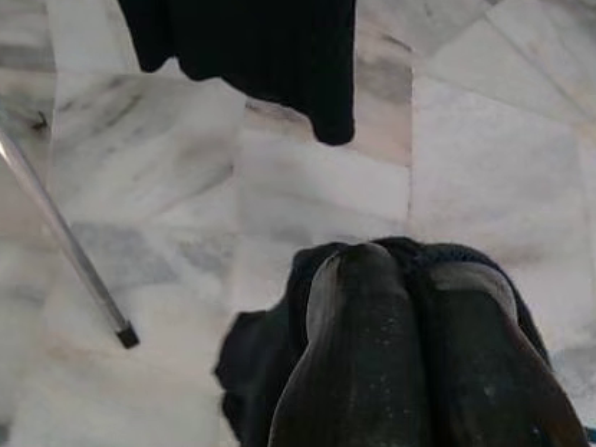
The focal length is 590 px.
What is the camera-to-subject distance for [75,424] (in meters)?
0.811

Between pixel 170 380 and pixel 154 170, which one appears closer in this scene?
pixel 170 380

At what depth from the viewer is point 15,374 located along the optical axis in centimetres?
84.3

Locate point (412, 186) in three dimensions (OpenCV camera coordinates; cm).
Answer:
(20.0, -6.4, 98.7)

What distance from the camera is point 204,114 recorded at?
1050mm

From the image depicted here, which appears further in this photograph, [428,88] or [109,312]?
[428,88]

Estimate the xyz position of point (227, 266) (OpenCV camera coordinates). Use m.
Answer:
(-0.107, 0.068, 0.914)

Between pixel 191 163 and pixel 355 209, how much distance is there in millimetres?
287

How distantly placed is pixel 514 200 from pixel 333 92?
0.458 metres

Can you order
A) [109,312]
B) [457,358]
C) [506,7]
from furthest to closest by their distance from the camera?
[506,7] > [109,312] > [457,358]

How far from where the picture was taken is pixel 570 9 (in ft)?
3.955

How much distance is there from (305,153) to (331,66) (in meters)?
0.357

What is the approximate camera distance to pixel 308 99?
721mm

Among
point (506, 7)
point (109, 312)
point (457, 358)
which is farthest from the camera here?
point (506, 7)

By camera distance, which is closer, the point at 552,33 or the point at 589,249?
the point at 589,249

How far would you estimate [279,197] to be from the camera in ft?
3.186

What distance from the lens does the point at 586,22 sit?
46.81 inches

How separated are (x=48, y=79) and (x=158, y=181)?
0.298 meters

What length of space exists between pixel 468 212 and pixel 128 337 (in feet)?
1.883

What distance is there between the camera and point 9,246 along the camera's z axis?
927mm

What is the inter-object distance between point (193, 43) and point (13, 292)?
46.1 cm

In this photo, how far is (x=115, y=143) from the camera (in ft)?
3.343

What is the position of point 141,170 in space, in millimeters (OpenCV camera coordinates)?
(-256, -87, 993)
